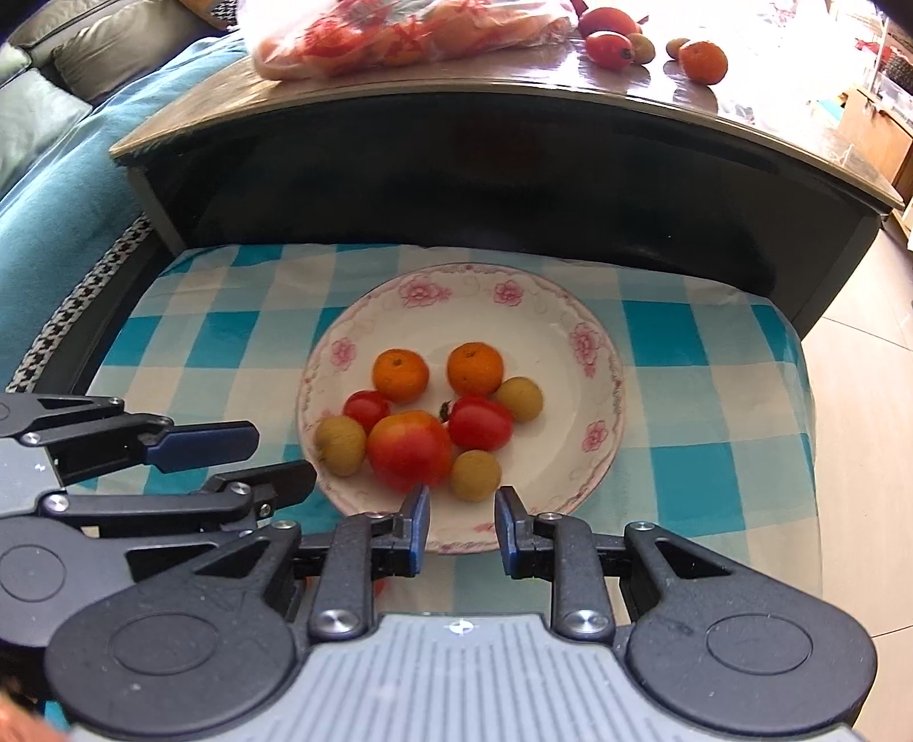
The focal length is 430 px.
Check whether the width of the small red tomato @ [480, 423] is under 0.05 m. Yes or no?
Yes.

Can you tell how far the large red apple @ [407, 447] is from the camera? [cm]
19.9 cm.

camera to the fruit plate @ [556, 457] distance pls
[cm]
22.4 cm.

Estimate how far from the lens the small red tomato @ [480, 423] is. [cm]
21.6 cm.

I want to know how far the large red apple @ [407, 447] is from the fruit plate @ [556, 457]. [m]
0.082 m.

